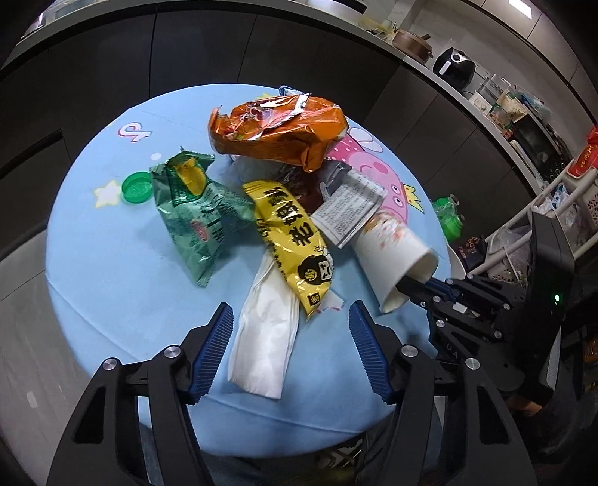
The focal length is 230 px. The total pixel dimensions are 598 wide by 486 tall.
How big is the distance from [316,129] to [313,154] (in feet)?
0.070

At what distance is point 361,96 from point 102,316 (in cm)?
153.2

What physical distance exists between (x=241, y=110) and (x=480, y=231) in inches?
57.76

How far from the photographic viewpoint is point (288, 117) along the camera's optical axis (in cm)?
20.2

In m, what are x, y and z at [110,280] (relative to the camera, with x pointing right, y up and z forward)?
(-0.149, -0.024, 0.142)

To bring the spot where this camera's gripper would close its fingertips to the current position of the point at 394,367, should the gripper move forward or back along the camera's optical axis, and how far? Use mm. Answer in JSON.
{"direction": "back", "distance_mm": 60}

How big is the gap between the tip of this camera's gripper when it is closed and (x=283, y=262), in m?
0.052

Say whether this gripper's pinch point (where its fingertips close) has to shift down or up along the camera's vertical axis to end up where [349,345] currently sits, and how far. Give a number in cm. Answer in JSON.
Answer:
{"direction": "down", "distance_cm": 4.8}

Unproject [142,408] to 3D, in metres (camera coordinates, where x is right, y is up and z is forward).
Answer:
(-0.107, -0.112, 0.107)

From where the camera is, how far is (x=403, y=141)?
4.107 feet

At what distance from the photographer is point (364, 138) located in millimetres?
390

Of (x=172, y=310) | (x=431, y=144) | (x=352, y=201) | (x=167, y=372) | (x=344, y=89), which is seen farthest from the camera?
(x=431, y=144)

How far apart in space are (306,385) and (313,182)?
0.179m

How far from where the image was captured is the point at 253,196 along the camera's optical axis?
0.174 m

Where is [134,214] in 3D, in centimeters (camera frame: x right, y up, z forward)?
(-15.0, 3.5, 17.8)

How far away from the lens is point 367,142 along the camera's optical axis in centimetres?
38.5

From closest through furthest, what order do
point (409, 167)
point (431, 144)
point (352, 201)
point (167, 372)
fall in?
point (167, 372)
point (352, 201)
point (431, 144)
point (409, 167)

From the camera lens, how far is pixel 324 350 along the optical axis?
0.178 m

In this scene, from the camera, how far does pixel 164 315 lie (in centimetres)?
14.9

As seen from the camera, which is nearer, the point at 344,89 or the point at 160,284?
the point at 160,284

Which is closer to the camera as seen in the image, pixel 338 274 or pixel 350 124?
pixel 338 274

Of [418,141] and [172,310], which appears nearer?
[172,310]

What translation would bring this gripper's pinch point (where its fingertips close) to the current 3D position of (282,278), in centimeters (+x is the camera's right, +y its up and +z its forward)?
(-0.9, 1.3, 5.5)

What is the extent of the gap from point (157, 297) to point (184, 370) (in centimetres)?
10.8

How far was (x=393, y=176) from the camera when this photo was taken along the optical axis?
35.3 cm

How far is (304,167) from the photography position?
0.175 meters

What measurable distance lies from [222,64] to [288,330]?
857 millimetres
